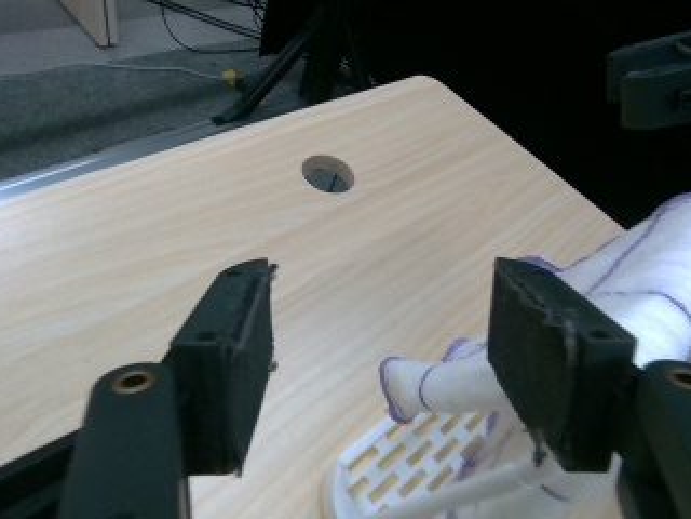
(1) Estimate the true distance between the spot at 68,35 and the cloth at 642,269.
Solution: Roughly 174.5cm
(2) the depth at the cloth at 642,269?
Solution: Roughly 15.2cm
(3) need distance the spot at 482,312 to the spot at 143,297
Solution: Roughly 25.3cm
(4) For the spot at 482,312 and the spot at 413,424, which is farther from the camera?
Solution: The spot at 482,312
